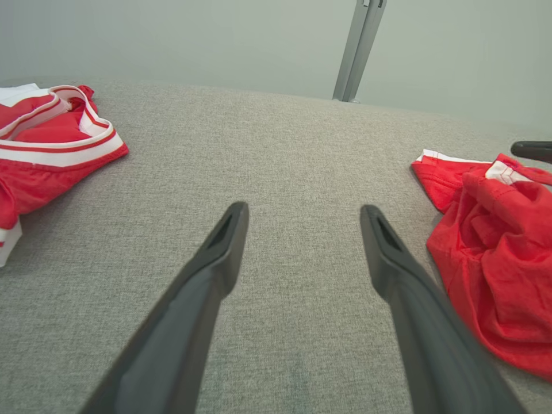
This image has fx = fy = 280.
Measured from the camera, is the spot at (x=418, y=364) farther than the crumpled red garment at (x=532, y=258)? No.
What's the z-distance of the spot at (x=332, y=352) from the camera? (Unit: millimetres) Depth: 163 mm.
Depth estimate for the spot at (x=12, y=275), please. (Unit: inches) I'd say 6.6 in.
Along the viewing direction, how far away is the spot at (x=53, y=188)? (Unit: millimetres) The spot at (x=53, y=188) sits about 186 mm away.
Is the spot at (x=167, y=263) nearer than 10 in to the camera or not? Yes.
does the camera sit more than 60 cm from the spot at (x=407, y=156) No.
